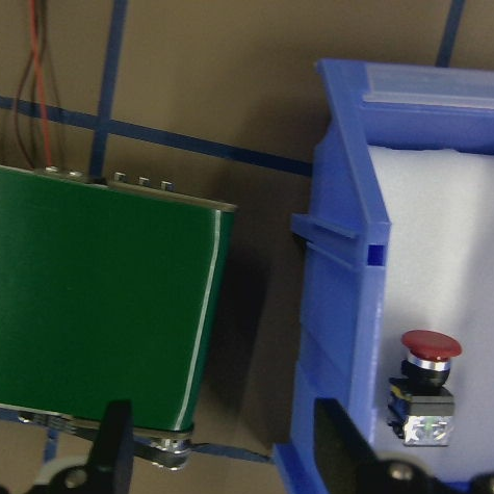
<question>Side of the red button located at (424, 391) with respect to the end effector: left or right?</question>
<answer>right</answer>
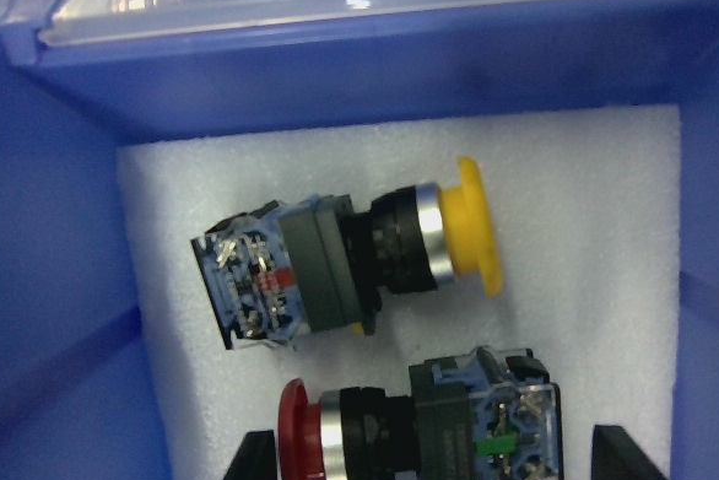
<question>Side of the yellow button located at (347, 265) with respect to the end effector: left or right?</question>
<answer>left</answer>
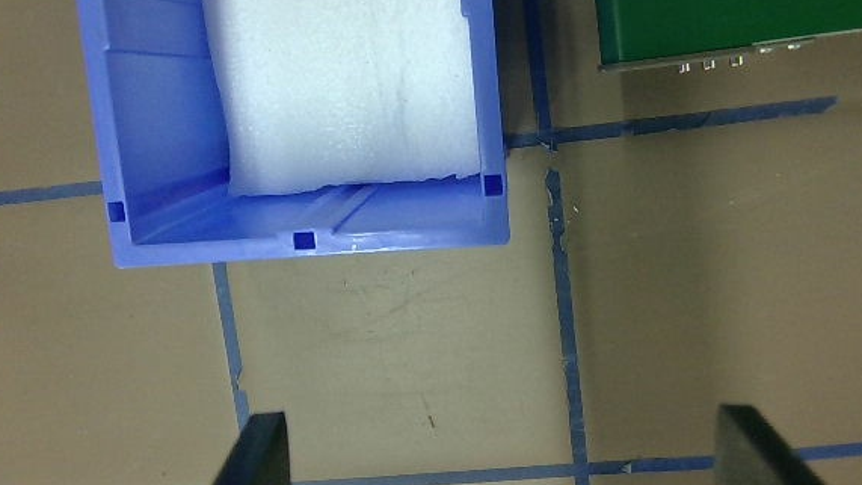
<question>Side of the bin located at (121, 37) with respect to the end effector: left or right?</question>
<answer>left</answer>
